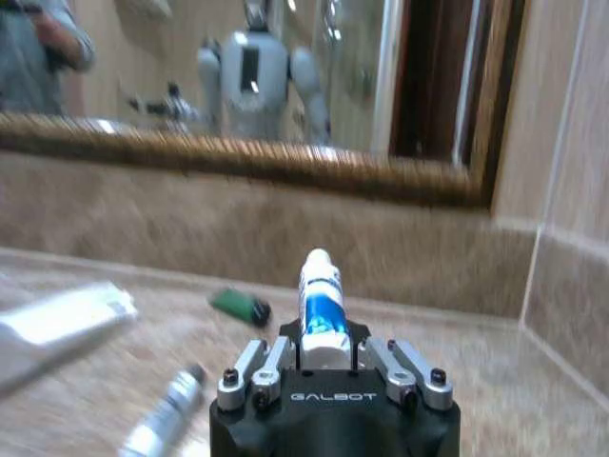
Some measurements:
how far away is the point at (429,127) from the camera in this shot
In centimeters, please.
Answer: 142.2 centimeters
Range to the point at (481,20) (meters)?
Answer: 0.433 meters
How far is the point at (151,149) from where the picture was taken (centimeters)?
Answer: 48.7 centimeters
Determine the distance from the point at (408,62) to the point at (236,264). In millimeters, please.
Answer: 1355 millimeters
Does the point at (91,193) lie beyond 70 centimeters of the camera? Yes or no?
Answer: No
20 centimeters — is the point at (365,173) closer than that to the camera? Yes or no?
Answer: No
